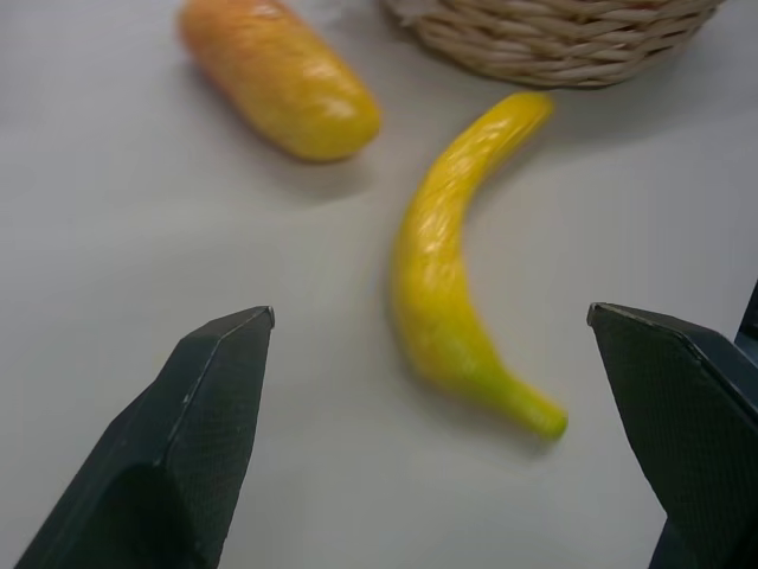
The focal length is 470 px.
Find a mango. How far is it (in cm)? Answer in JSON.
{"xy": [284, 78], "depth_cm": 19.1}
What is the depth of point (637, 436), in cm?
8.2
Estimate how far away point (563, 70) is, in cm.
23.2
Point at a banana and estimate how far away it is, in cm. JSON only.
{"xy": [443, 273], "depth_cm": 16.1}
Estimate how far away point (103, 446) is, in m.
0.06
